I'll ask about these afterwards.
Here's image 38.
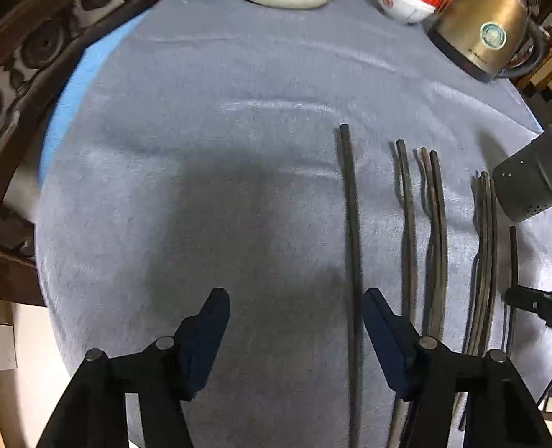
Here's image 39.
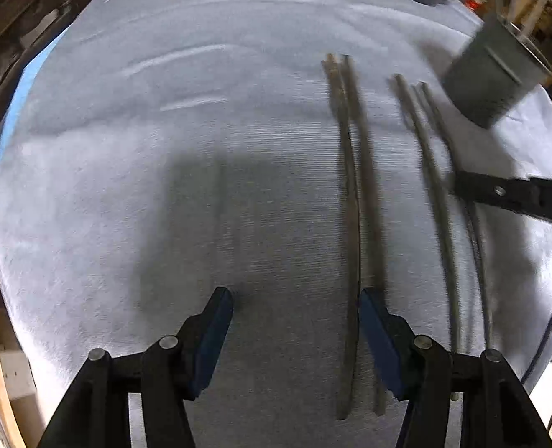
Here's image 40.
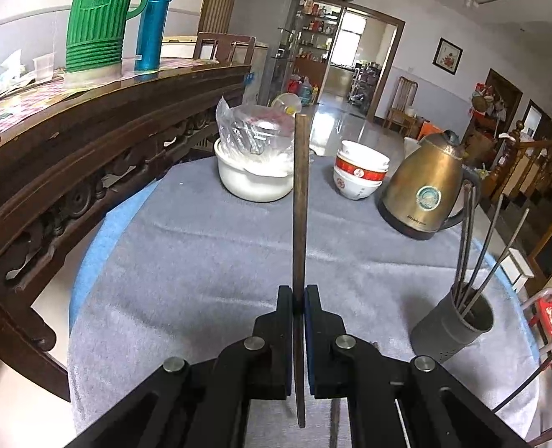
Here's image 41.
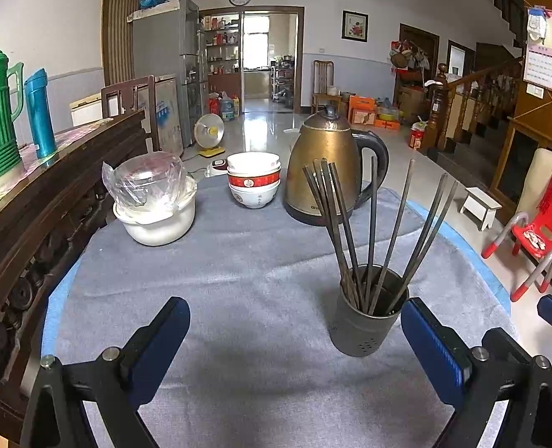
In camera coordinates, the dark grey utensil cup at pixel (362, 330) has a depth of 253 millimetres.
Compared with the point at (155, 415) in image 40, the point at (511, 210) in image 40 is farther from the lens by 1977 millimetres.
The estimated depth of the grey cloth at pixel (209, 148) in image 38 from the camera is 168 millimetres.
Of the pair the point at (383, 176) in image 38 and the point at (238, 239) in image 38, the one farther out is the point at (383, 176) in image 38.
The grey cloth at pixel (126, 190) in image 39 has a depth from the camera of 146 millimetres.
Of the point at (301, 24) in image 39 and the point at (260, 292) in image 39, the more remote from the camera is the point at (301, 24) in image 39.
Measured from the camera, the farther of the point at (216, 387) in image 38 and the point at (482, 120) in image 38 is the point at (482, 120) in image 38.
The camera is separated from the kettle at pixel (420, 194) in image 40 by 443 millimetres.
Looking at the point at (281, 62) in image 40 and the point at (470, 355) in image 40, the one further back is the point at (281, 62) in image 40.
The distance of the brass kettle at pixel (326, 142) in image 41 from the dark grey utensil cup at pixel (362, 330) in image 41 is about 333 millimetres.
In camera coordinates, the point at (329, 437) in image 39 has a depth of 113 millimetres.
